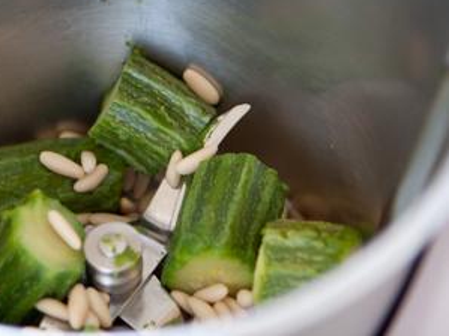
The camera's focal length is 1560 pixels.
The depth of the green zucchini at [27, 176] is forty-five centimetres.
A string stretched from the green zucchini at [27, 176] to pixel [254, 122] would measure seven centimetres.
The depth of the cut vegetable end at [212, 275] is forty-two centimetres.
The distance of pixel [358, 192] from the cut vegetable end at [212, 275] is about five centimetres.
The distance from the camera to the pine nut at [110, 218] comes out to forty-six centimetres.
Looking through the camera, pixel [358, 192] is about forty-four centimetres away.
